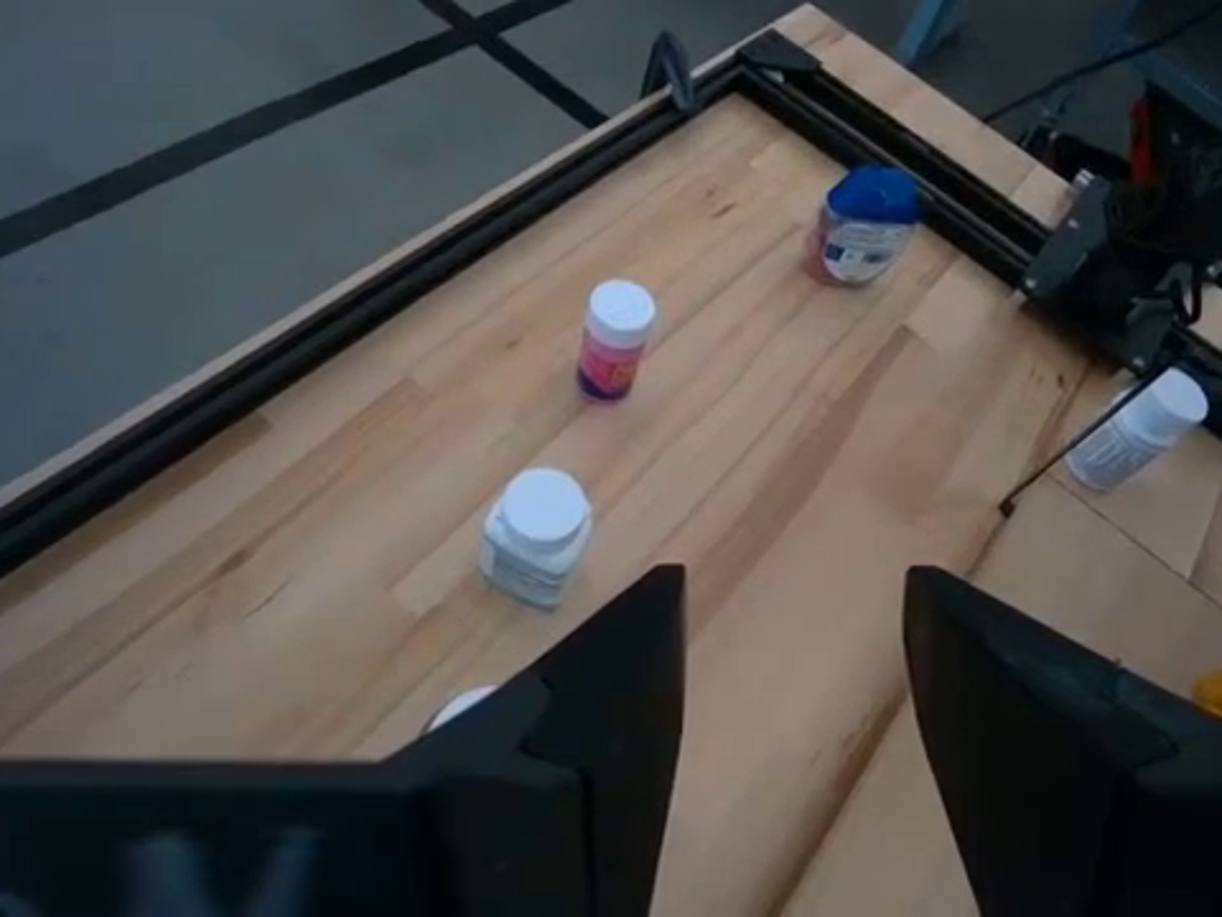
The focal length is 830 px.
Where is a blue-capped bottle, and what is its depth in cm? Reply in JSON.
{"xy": [871, 205], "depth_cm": 58.4}
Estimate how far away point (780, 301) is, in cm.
62.4
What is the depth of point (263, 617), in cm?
41.3
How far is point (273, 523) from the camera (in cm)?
43.8
